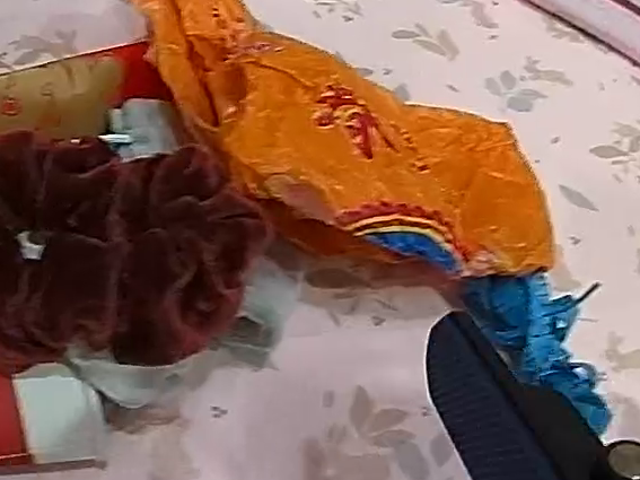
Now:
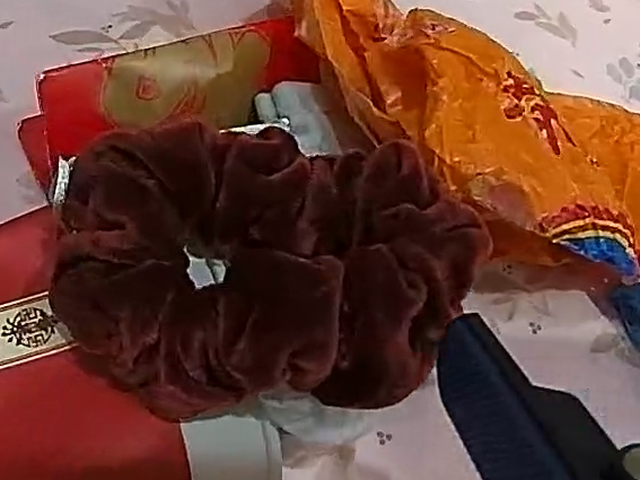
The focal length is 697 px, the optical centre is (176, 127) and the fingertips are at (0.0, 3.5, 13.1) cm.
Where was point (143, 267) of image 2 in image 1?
out of view
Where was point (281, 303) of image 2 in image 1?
[65, 272]
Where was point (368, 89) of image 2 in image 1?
[204, 104]
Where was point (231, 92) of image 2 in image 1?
[86, 108]
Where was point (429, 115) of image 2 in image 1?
[236, 124]
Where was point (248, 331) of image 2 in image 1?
[40, 294]
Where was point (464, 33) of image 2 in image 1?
[296, 51]
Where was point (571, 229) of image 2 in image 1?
[373, 224]
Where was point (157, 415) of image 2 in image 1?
out of view
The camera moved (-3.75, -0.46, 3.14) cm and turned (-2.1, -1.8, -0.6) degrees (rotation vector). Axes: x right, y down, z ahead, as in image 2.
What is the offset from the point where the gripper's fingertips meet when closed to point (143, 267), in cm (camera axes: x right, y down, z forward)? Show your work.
Match in image 1: out of view, so can't triangulate
Depth by eye ≈ 13.1 cm
Right of the camera = (x - centre x) × depth / focal length = (143 - 176) × 13.1 / 697 = -0.6 cm
Down from the camera = (y - centre y) × depth / focal length = (267 - 127) × 13.1 / 697 = 2.6 cm
From the fingertips = (right, down, depth) - fingertips = (-0.6, 2.6, 13.1) - (0.0, 3.5, 13.1) = (-0.6, -0.9, 0.0) cm
If I closed now, would that point be between the fingertips? yes
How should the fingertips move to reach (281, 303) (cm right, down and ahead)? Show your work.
Match in image 1: (65, 272)
Lens distortion: small
Without the rotation = (65, 272) rotated by (2.1, 1.8, 0.6) degrees = (87, 244)
Disparity in x = 87 - 281 = -194 px
Pixels from centre = 87 - 176 = -89 px
Depth = (focal length × move right - pixels from centre × move ahead) / disparity = (697 × (-3.75) - (-89) × 3.14) / (-194) = (-2613.75 - (-279.46)) / (-194) = -2334.29 / (-194) = 12.0 cm
Right of the camera = (x - centre x) × depth / focal length = (281 - 176) × 12.0 / 697 = 1.8 cm
Down from the camera = (y - centre y) × depth / focal length = (303 - 127) × 12.0 / 697 = 3.0 cm
From the fingertips = (right, down, depth) - fingertips = (1.8, 3.0, 12.0) - (0.0, 3.5, 13.1) = (1.8, -0.5, -1.1) cm
If I closed now, would that point be between the fingertips? yes
